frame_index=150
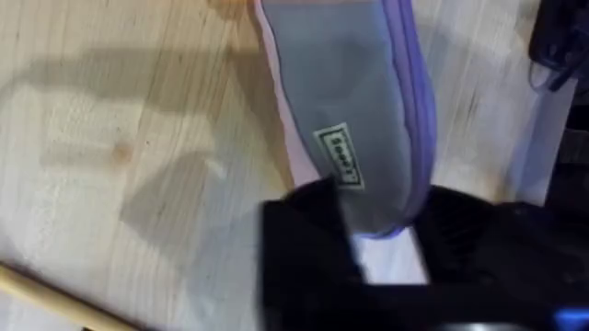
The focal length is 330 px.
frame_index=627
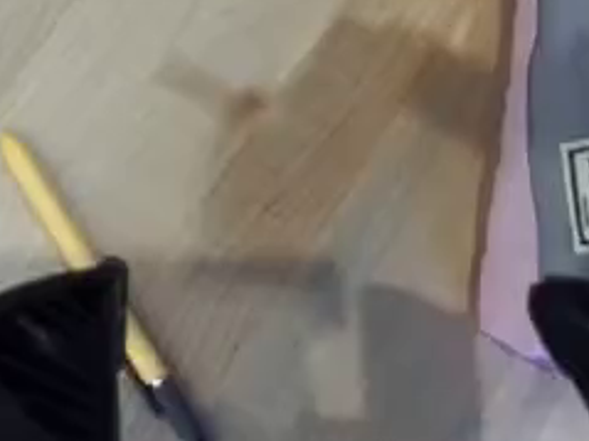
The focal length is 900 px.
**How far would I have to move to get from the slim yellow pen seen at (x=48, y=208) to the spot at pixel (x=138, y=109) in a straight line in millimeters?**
56

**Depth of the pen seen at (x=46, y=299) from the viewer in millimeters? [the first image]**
194

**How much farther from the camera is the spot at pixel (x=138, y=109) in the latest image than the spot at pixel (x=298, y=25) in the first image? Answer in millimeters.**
173

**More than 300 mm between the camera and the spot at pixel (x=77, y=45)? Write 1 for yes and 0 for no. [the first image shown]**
0

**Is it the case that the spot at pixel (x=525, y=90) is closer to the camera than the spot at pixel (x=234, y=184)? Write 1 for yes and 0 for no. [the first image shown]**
0

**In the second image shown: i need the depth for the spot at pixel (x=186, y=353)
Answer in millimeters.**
346

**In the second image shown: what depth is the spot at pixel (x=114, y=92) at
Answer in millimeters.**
358

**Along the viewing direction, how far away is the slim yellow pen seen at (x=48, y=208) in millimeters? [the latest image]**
338

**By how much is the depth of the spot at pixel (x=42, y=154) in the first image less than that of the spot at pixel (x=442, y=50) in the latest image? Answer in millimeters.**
199

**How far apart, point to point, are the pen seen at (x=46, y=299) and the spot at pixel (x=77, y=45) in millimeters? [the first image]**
147

